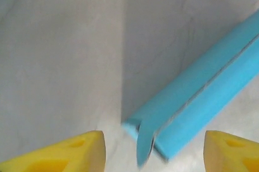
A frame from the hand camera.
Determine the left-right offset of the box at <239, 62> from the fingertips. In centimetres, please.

6.1 centimetres to the right.

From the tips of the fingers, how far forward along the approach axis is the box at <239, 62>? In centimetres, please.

8.6 centimetres.

